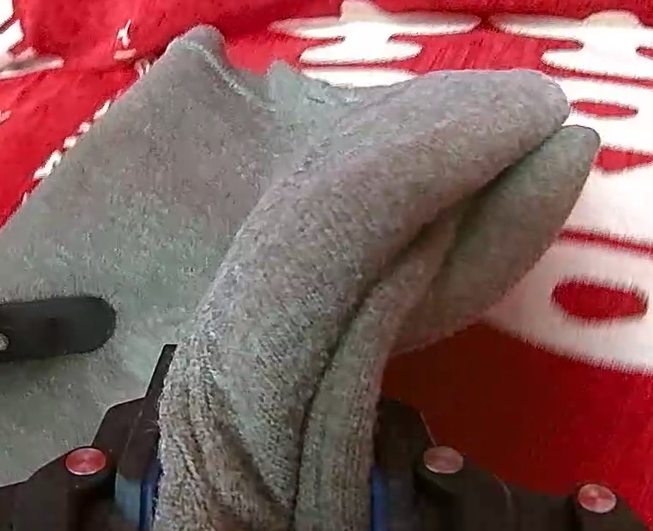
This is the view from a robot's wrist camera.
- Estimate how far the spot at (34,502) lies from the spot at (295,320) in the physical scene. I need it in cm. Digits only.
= 5.4
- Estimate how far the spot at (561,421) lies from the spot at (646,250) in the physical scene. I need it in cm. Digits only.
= 9.4
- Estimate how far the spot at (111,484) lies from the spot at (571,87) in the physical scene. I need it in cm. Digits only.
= 33.2
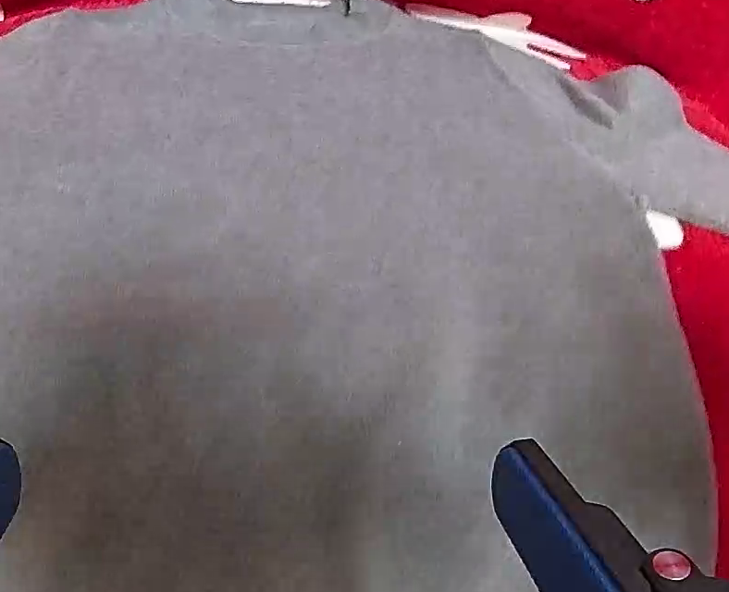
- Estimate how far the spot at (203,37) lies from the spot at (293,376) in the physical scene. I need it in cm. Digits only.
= 24.1
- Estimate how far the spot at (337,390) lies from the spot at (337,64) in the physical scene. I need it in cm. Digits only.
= 21.6
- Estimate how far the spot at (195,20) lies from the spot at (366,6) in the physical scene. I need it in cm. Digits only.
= 12.5
